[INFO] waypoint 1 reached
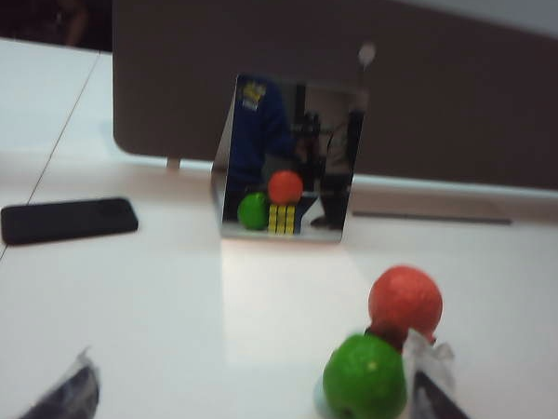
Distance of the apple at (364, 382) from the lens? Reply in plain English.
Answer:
Around 37.2 cm.
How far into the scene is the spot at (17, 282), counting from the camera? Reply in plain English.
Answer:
Estimated at 48.3 cm.
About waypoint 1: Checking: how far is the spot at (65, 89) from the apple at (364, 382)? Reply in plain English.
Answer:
They're about 97.5 cm apart.
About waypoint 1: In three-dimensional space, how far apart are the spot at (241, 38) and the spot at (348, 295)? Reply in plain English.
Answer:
Straight line: 43.2 cm.
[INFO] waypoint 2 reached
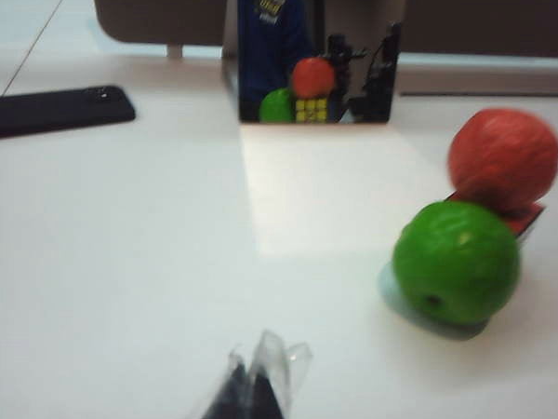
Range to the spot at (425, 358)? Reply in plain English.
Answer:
It's about 27.4 cm away.
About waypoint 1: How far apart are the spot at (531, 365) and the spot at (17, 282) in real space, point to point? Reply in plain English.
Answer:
My estimate is 62.6 cm.
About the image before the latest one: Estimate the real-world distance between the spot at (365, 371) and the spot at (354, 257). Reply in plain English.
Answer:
29.2 cm
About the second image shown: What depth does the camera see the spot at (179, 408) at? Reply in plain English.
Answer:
It's about 23.6 cm away.
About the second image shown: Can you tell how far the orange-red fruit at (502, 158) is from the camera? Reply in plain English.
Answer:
It's roughly 27.2 cm from the lens.
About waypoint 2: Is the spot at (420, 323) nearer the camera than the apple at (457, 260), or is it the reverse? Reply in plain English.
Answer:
The apple at (457, 260) is nearer the lens.
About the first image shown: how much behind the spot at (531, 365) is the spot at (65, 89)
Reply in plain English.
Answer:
Approximately 49.4 cm.
